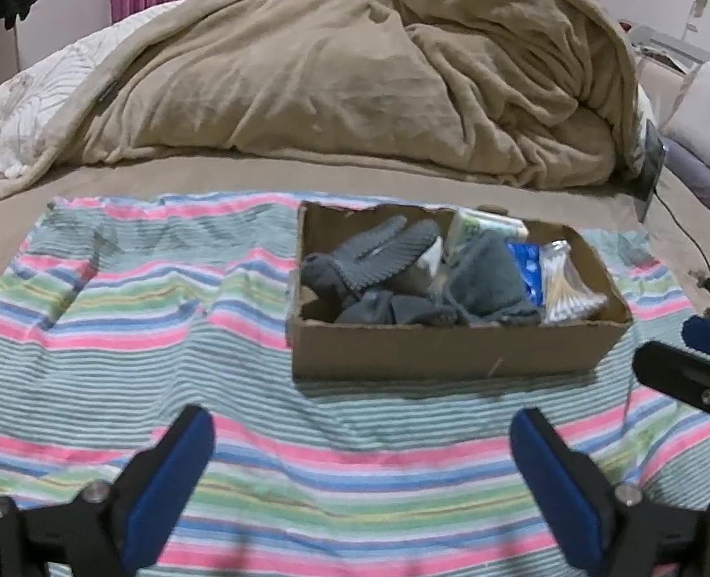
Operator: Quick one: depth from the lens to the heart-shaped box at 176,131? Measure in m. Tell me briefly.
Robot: I can't see the heart-shaped box here.
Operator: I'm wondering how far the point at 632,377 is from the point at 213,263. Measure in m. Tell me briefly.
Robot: They're about 0.405 m apart.
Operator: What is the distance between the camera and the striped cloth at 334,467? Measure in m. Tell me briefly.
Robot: Approximately 0.240 m.
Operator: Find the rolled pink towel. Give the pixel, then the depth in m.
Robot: This image doesn't seem to have a rolled pink towel in it.
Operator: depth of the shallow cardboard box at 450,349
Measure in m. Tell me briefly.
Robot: About 0.245 m from the camera.
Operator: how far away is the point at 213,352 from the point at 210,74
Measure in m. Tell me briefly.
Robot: Straight line: 0.428 m.
